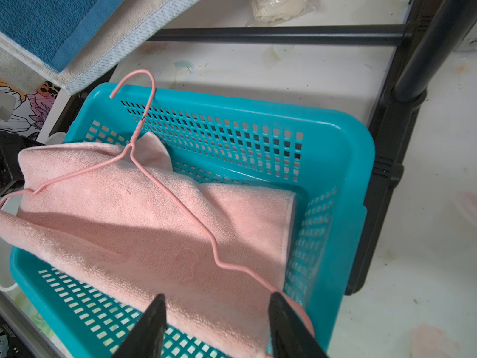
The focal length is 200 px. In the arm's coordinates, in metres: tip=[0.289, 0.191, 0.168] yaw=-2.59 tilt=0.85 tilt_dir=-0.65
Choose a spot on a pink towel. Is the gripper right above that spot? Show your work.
Pink towel: pixel (101, 224)
Where the gripper would land: (262, 278)
Offset right in the image ≈ -0.199 m
Offset up in the image ≈ 0.055 m
Image right, in the arm's axes = (cos(yaw), sin(yaw)) = (cos(-2.59), sin(-2.59)) = (-0.852, -0.524)
Image up, in the arm's axes = (-sin(yaw), cos(yaw)) = (0.524, -0.852)
Move = offset right × image right + offset up × image up = -0.199 × (-0.852, -0.524) + 0.055 × (0.524, -0.852) = (0.198, 0.057) m
Goal = tip + move = (0.289, 0.191) + (0.198, 0.057) = (0.487, 0.248) m
Distance to move = √(0.198² + 0.057²) = 0.206 m
Lined up (within 0.02 m)? 0.206 ≥ 0.02, so no
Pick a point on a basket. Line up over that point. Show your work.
Basket: pixel (300, 149)
Where the gripper would land: (262, 278)
Offset right in the image ≈ 0.047 m
Offset up in the image ≈ 0.109 m
Image right, in the arm's axes = (cos(yaw), sin(yaw)) = (cos(-2.59), sin(-2.59)) = (-0.852, -0.524)
Image up, in the arm's axes = (-sin(yaw), cos(yaw)) = (0.524, -0.852)
Move = offset right × image right + offset up × image up = 0.047 × (-0.852, -0.524) + 0.109 × (0.524, -0.852) = (0.017, -0.117) m
Goal = tip + move = (0.289, 0.191) + (0.017, -0.117) = (0.306, 0.074) m
Distance to move = √(0.017² + (-0.117)²) = 0.118 m
Already lined up (within 0.02 m)? 0.118 ≥ 0.02, so no
